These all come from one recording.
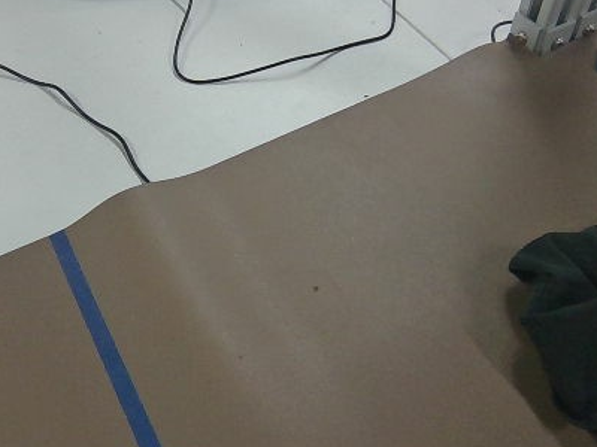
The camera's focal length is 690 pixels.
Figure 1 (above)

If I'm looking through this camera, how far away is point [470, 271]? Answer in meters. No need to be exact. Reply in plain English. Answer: In camera coordinates, point [470, 271] has a depth of 0.42 m.
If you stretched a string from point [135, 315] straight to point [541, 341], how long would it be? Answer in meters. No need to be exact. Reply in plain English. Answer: In the real scene, point [135, 315] and point [541, 341] are separated by 0.22 m, point to point.
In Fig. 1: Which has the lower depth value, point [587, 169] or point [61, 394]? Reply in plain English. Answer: Checking point [587, 169] against point [61, 394], the one with less depth is point [61, 394].
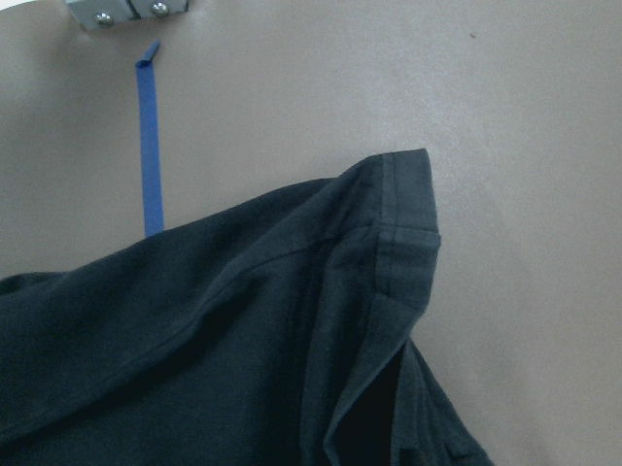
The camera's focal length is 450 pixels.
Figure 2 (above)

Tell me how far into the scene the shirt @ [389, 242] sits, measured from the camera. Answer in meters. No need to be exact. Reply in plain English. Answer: The camera's distance to the shirt @ [389, 242] comes out to 0.20 m.
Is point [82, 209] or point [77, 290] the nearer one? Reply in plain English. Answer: Between point [82, 209] and point [77, 290], the lens is nearest to point [77, 290].
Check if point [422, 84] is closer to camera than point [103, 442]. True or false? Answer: false
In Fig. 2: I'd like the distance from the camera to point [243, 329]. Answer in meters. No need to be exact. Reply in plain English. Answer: From the lens, point [243, 329] is about 0.19 m away.
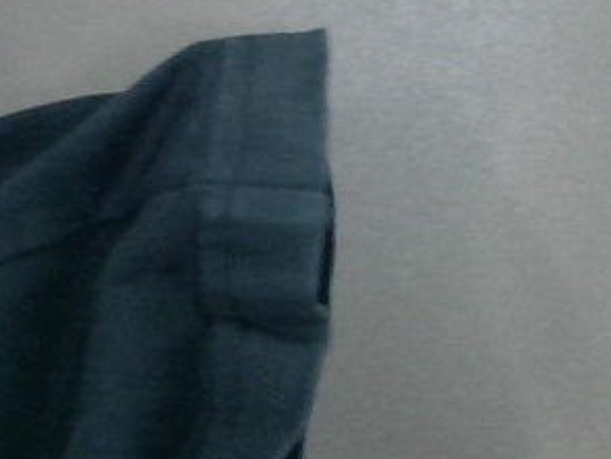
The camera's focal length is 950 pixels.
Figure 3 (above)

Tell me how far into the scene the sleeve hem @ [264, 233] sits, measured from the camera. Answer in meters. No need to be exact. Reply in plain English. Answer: The distance from the camera to the sleeve hem @ [264, 233] is 0.20 m.
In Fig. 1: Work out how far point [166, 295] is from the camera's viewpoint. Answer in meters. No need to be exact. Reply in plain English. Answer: From the look of it, point [166, 295] is 0.40 m from the camera.
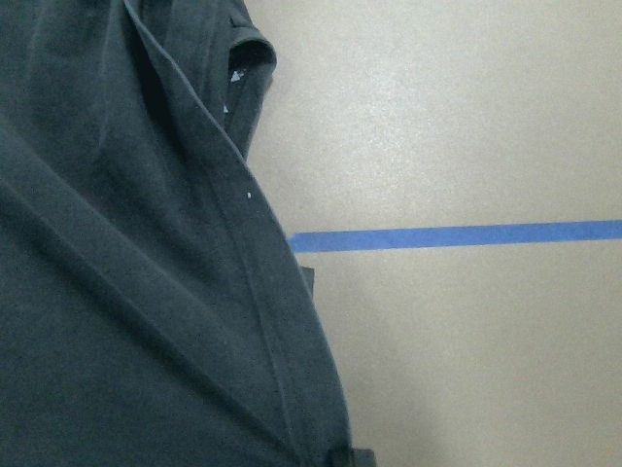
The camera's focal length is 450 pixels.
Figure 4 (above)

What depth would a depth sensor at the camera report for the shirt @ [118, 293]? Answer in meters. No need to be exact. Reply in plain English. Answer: The shirt @ [118, 293] has a depth from the camera of 0.18 m.
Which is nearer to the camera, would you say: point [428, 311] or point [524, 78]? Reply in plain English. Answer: In this photo, of point [428, 311] and point [524, 78], the one closer to the camera is point [428, 311].
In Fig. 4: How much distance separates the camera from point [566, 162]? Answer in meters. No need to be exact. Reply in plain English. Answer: Looking through the camera, point [566, 162] is about 0.24 m away.
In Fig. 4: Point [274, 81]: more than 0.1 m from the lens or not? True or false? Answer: true
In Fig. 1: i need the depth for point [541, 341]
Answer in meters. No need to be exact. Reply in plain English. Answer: Point [541, 341] has a depth from the camera of 0.38 m.
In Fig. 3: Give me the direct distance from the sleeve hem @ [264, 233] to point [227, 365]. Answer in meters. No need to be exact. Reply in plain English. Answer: The distance from the sleeve hem @ [264, 233] to point [227, 365] is 0.03 m.
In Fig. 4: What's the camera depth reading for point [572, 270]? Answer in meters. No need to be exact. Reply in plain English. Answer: The estimated depth of point [572, 270] from the camera is 0.22 m.
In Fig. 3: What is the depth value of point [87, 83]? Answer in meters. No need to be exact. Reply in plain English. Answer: The photo places point [87, 83] at a depth of 0.21 m.
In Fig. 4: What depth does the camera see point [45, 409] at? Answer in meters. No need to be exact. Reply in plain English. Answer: Point [45, 409] is at a depth of 0.17 m.
